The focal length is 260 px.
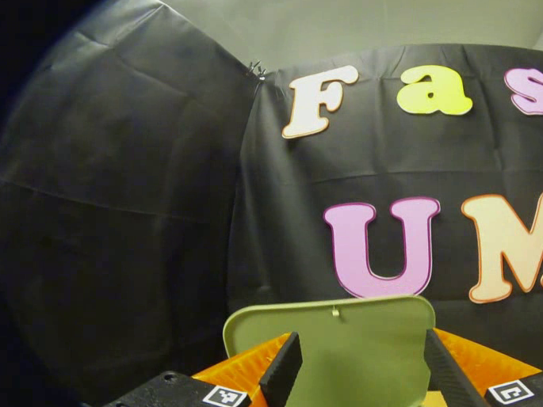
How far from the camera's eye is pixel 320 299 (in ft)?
2.08

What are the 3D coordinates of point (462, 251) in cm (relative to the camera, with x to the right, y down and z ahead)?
(43.5, 12.7, 44.7)

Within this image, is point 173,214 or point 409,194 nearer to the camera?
point 409,194

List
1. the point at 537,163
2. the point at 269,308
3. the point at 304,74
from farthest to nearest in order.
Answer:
1. the point at 304,74
2. the point at 537,163
3. the point at 269,308

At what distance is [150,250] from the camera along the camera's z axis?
1.782 feet

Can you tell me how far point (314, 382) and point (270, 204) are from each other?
640 mm

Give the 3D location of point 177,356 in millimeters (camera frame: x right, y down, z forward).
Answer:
(-301, 431, 521)

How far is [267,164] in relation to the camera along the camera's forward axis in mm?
826

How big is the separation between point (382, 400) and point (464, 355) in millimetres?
160

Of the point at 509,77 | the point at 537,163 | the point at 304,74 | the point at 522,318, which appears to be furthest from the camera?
the point at 304,74

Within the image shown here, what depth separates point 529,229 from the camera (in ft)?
1.15

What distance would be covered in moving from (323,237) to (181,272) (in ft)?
1.32

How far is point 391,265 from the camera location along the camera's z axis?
1.777 ft

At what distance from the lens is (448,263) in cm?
46.1

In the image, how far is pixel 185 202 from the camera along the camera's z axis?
2.160 feet

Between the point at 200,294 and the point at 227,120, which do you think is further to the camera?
the point at 227,120

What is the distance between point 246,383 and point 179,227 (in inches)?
23.45

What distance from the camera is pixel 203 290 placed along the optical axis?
26.71 inches

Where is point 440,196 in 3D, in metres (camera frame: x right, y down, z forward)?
(0.402, -0.025, 0.506)

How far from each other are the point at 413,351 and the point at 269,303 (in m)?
0.62

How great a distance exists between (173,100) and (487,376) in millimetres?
783

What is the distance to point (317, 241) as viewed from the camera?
2.195 ft
